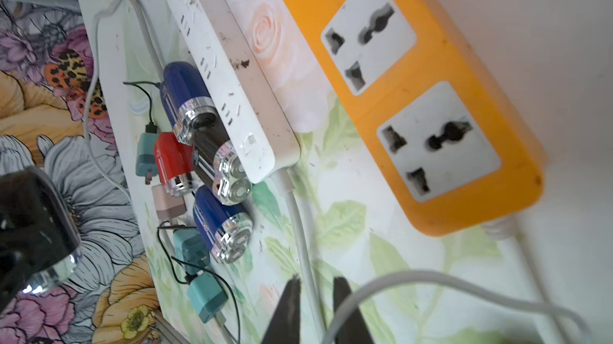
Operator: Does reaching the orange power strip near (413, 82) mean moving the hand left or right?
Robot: Right.
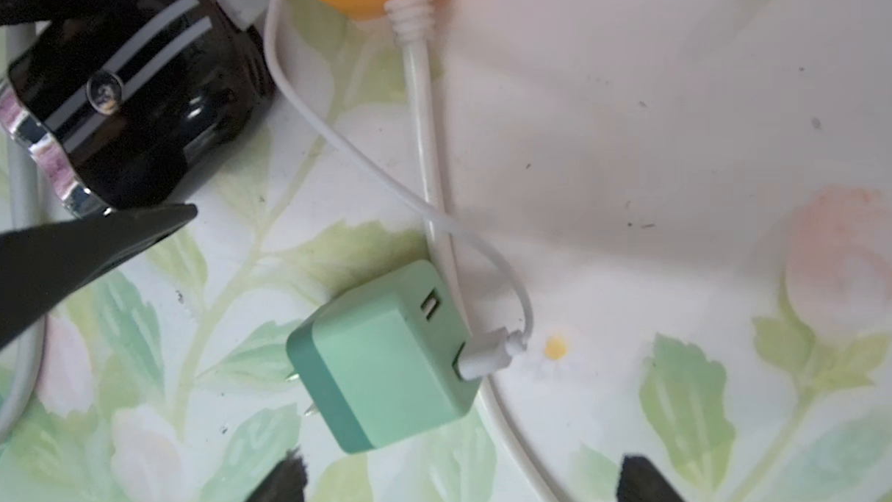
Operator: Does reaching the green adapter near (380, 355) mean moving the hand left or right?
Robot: Left.
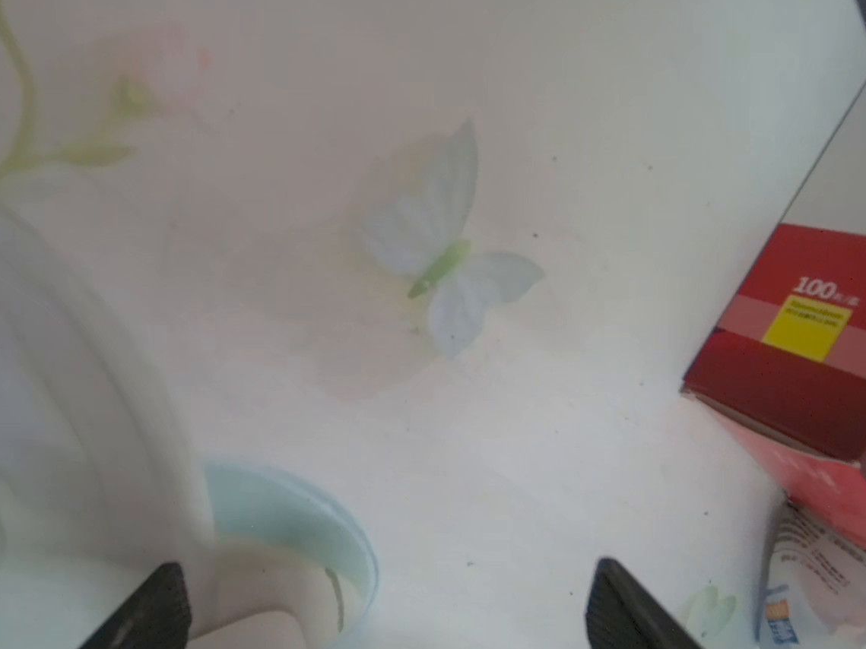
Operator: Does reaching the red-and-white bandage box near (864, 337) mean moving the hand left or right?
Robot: Right.
